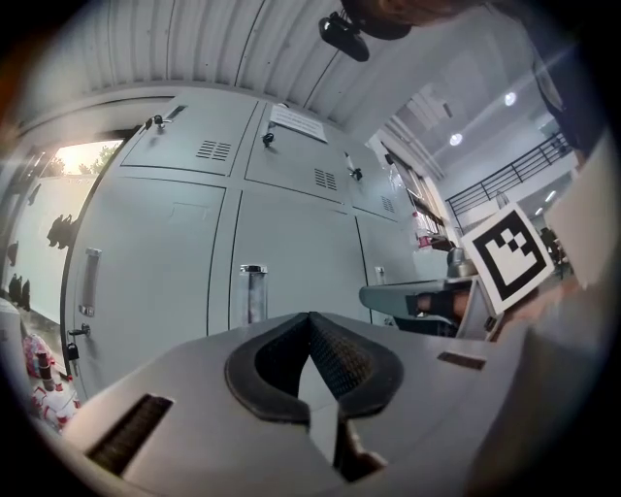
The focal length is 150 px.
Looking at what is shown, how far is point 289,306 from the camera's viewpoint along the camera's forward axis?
232 millimetres

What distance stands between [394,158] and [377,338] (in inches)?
197.59

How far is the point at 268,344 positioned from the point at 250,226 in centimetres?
21.5

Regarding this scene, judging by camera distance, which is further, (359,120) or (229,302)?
(359,120)

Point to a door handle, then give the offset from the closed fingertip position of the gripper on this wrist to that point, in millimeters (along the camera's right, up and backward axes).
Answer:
(251, 290), offset (-98, -15, -103)

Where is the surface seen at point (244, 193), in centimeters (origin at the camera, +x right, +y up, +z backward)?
(-12.6, 10.1, -25.9)

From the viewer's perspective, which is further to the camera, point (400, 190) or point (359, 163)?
point (400, 190)

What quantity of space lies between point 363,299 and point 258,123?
1.664ft

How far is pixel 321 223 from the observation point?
1.056ft

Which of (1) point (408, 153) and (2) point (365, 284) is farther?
(1) point (408, 153)

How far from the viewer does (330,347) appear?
79 millimetres

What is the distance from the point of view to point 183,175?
210 millimetres

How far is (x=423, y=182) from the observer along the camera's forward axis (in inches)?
176.04

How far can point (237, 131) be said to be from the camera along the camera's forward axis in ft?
0.980

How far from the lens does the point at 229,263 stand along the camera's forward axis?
0.211m

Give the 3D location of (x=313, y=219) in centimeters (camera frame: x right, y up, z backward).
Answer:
(0.9, 5.8, -31.5)

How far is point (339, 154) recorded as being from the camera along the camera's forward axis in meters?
0.469

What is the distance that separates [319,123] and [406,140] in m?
4.844
